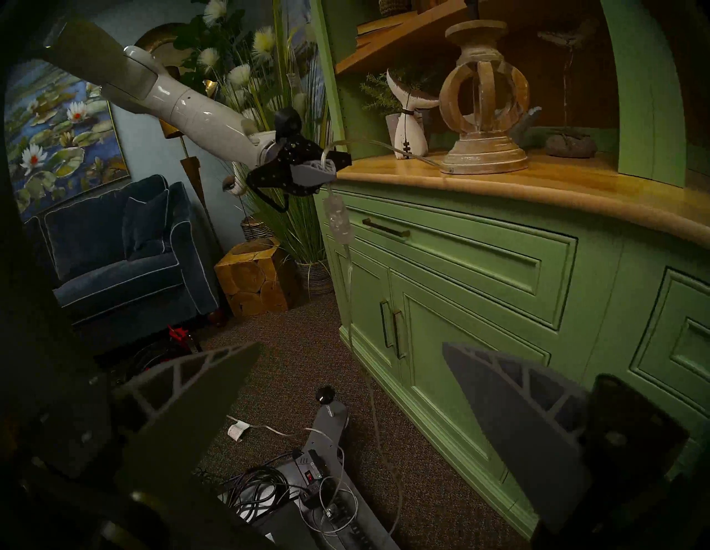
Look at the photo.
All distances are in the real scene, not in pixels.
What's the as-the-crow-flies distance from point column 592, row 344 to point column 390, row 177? Approx. 0.419 m
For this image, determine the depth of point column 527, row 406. Approx. 0.064 m
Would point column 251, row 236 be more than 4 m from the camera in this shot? No
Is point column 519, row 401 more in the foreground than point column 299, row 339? Yes
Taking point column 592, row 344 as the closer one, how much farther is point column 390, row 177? Approx. 0.218 m
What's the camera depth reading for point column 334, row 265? Approx. 1.060 m
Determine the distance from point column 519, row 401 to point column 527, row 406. Approx. 0.003 m
